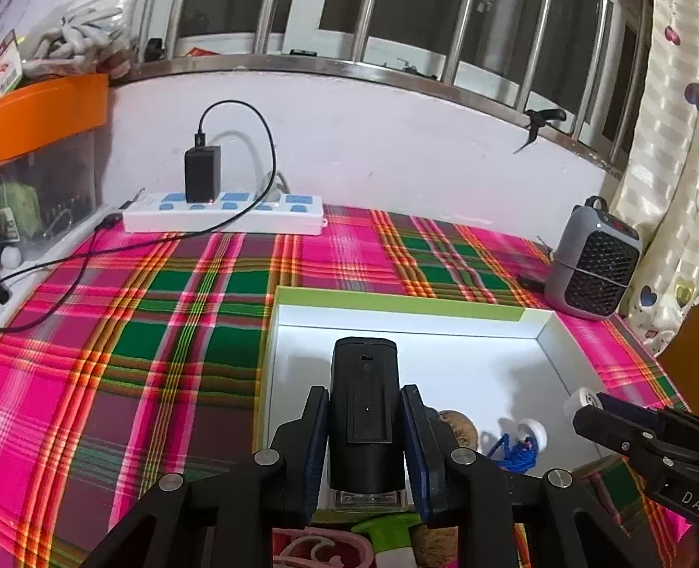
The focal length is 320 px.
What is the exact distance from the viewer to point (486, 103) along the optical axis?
0.413 m

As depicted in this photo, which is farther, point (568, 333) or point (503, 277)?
point (503, 277)

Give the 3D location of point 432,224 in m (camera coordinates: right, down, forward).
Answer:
(0.128, -0.094, 0.483)

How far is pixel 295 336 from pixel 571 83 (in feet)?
2.341

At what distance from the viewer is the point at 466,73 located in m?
0.448

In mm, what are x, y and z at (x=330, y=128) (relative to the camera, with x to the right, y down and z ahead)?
(-29, -223, 421)

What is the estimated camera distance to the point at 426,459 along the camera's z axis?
0.237ft

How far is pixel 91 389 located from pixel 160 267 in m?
0.152

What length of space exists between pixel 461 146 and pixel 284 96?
0.904ft

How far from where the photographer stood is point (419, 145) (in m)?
0.445

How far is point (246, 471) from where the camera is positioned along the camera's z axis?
0.068m

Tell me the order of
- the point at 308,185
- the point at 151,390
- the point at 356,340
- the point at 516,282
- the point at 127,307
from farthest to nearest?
the point at 308,185, the point at 516,282, the point at 127,307, the point at 151,390, the point at 356,340

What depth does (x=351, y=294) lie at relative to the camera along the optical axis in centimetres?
22.4

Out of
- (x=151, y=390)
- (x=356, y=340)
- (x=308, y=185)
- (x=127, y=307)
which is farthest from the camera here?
(x=308, y=185)

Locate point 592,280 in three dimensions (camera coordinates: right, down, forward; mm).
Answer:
(276, -10, 290)

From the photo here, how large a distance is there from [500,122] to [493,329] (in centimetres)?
36.8

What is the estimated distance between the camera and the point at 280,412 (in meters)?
0.171

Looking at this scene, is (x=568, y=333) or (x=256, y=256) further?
(x=256, y=256)

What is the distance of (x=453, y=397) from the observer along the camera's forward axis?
0.200m

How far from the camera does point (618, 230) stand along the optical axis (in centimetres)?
26.2

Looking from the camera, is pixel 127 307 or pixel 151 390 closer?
pixel 151 390

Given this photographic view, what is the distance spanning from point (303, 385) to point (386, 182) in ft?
1.202

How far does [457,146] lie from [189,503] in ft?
1.700
